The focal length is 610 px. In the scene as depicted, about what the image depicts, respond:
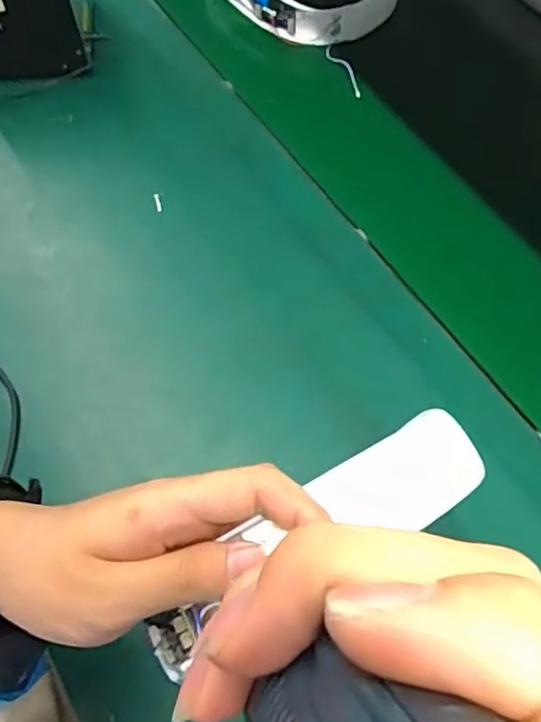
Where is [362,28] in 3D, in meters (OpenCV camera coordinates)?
(0.109, -0.393, 0.706)

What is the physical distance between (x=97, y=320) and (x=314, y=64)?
0.41m

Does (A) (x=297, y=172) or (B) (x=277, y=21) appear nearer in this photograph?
(A) (x=297, y=172)

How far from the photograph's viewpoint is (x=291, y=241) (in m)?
0.58

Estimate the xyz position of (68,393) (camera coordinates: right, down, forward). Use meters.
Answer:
(-0.179, 0.028, 0.559)

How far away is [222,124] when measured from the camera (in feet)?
2.14

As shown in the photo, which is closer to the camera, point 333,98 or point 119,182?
point 119,182

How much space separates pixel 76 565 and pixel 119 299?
369mm

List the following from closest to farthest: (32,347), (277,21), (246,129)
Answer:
(32,347)
(246,129)
(277,21)

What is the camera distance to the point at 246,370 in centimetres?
57.1

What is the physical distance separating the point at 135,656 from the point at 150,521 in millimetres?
191

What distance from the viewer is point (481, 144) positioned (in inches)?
57.06

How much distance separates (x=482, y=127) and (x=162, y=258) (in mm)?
1142

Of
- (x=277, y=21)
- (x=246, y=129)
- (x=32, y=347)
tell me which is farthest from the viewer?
(x=277, y=21)

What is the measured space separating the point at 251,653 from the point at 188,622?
20.3 cm

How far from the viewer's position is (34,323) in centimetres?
58.1

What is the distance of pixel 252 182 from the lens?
613 mm

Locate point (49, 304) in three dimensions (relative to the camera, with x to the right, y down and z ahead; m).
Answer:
(-0.208, -0.054, 0.589)

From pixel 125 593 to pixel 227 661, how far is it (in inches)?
6.41

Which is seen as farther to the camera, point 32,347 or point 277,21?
point 277,21

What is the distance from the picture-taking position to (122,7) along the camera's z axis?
0.72m

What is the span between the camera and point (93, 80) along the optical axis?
66.8 centimetres

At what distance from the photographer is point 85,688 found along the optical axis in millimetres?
419
